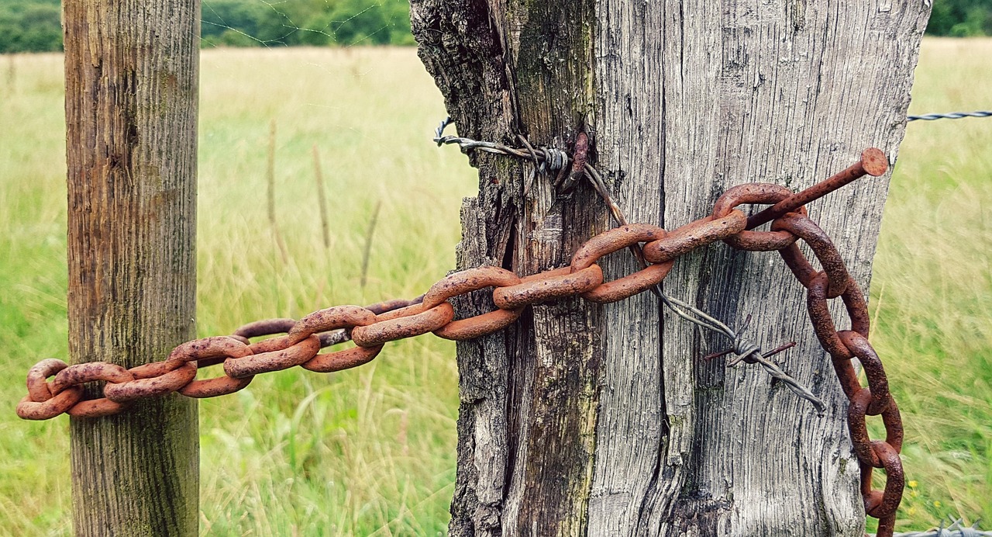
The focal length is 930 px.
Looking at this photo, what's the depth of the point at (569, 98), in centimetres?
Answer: ~40.6 centimetres.
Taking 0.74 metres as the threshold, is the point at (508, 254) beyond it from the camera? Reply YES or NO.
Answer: NO.
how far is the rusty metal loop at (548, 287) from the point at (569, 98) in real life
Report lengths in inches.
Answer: ~3.3 inches.
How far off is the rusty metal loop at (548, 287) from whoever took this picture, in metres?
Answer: ~0.394 metres.
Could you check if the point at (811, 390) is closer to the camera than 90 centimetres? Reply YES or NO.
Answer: YES.
